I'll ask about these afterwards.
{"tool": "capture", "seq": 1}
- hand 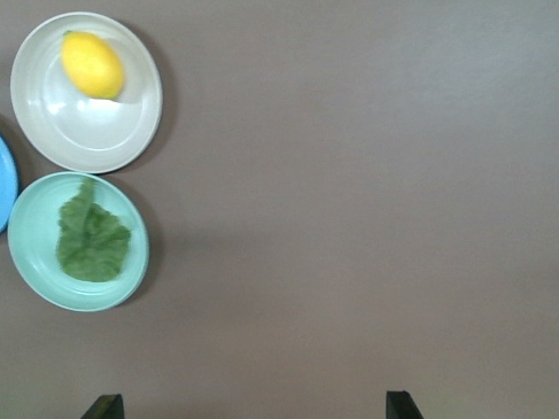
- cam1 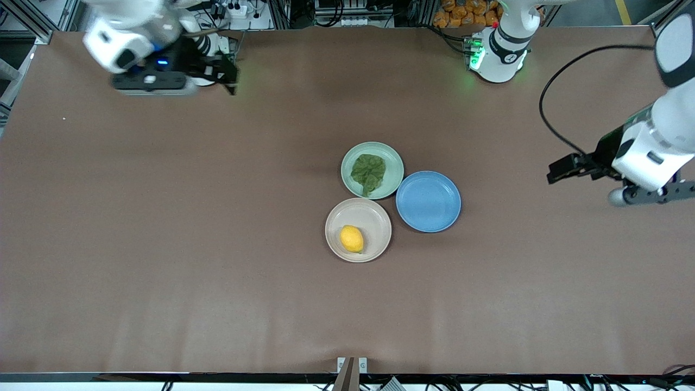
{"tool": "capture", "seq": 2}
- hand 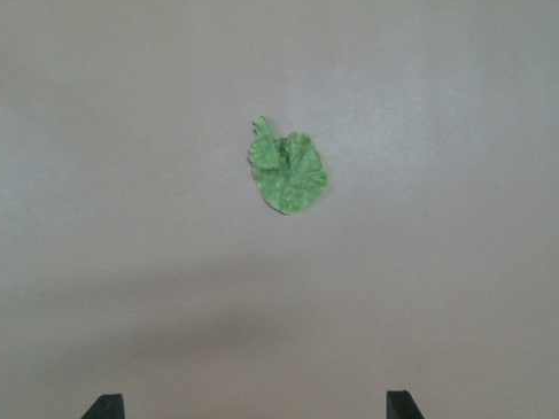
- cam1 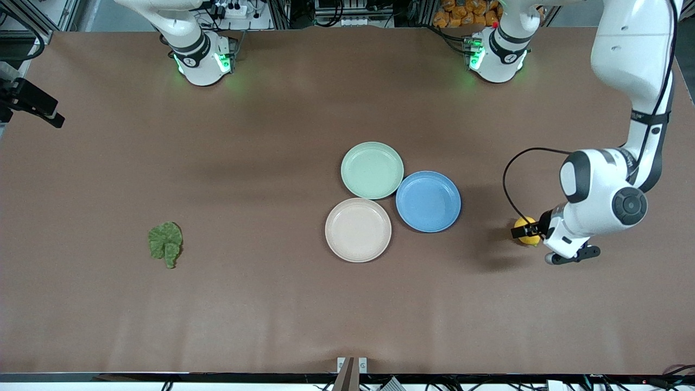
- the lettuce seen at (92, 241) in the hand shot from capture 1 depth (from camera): 0.61m
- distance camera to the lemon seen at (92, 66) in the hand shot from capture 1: 0.52m
